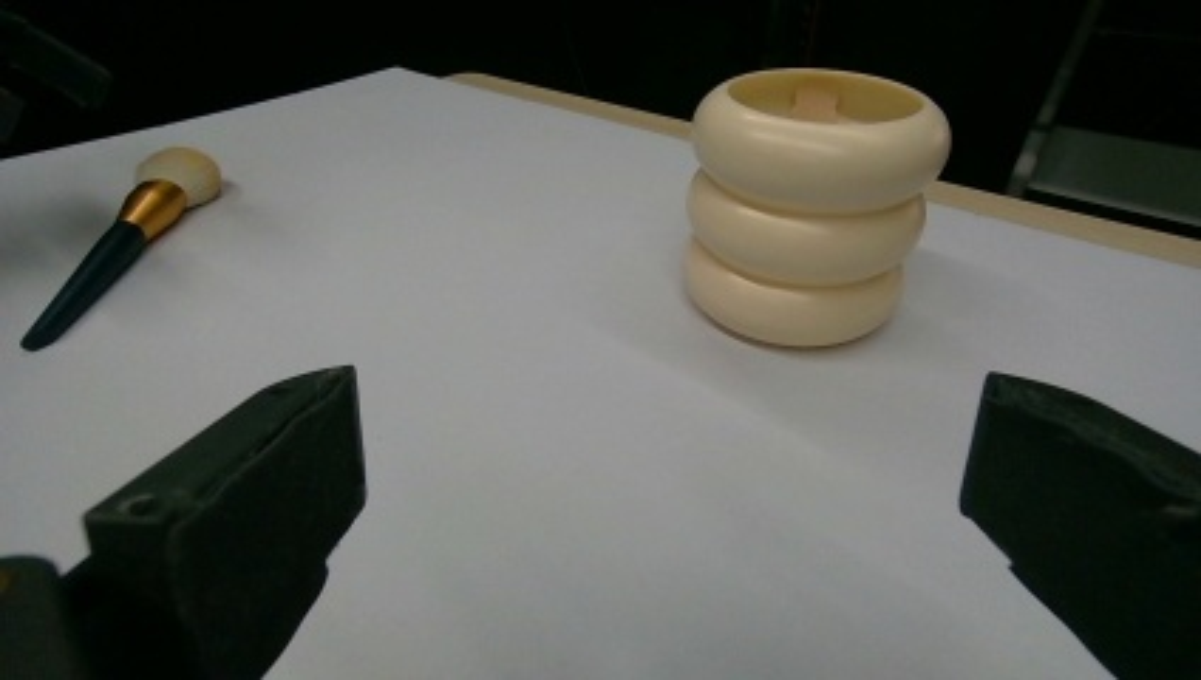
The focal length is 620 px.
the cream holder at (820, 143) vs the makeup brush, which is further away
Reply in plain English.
The makeup brush.

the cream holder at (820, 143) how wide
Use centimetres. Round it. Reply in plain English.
9 centimeters

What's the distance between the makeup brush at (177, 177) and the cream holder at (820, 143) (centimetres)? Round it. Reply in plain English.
It comes to 39 centimeters.

